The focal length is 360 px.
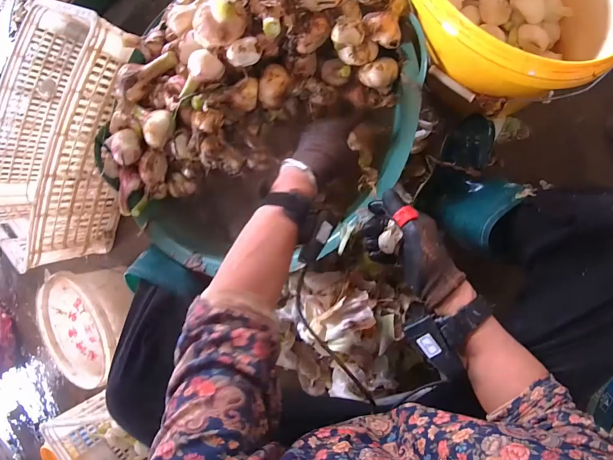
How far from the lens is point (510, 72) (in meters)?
0.30

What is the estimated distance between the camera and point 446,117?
1.989 ft

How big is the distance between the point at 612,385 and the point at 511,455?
43.6cm

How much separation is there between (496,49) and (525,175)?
38.5 centimetres

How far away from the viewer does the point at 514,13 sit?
0.43 meters

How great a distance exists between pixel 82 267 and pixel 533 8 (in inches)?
47.66

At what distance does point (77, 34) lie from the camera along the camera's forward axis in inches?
27.88

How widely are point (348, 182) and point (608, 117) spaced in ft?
1.75

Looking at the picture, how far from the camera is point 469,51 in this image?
321 mm

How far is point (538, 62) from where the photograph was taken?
0.27 m

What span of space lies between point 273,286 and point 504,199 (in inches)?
11.99

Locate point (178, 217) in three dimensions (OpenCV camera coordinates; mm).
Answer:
(-228, -18, 611)

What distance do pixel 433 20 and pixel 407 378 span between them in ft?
2.07

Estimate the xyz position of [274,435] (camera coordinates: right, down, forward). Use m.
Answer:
(-0.034, 0.181, 0.278)

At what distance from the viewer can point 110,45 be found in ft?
1.71

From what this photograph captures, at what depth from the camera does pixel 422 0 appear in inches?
12.66

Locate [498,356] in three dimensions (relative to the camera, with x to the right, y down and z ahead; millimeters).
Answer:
(194, 137, 318)

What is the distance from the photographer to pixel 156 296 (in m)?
0.51
